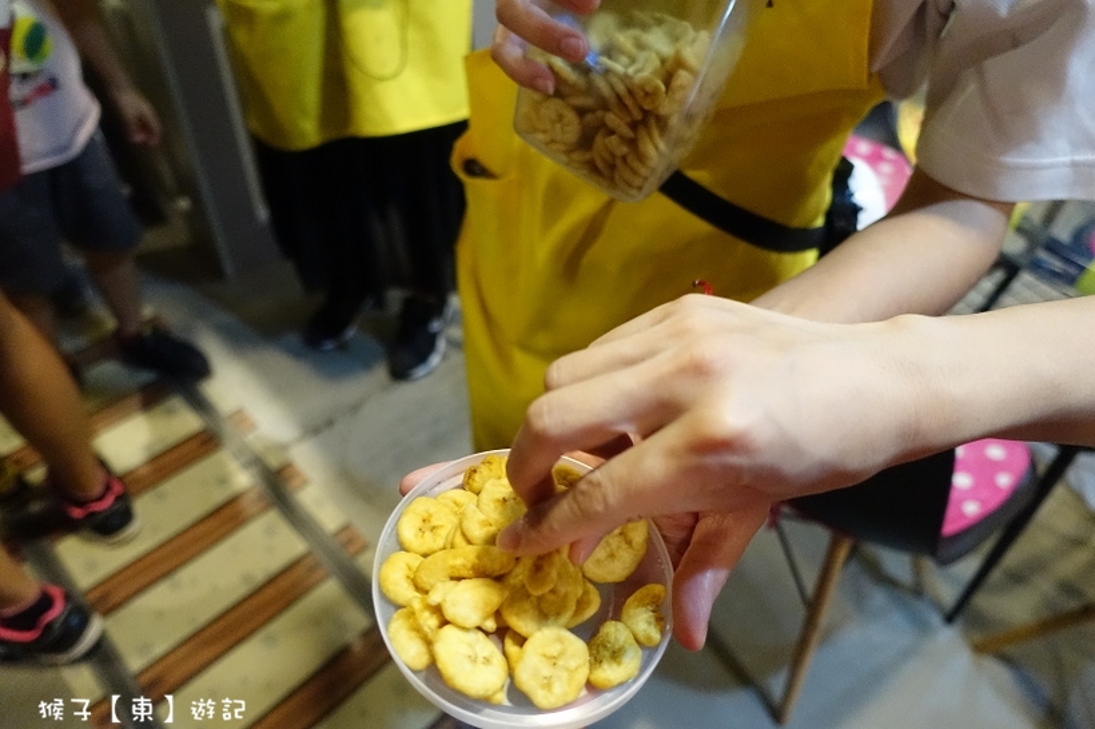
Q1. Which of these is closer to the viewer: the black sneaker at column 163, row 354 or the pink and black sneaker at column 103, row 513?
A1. pink and black sneaker

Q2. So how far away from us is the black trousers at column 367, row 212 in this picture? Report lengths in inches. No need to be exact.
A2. 83

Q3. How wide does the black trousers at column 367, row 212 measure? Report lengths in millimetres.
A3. 429

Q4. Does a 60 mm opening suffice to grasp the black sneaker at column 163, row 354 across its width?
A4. No

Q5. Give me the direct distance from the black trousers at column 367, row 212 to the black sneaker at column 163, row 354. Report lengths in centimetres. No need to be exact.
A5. 59

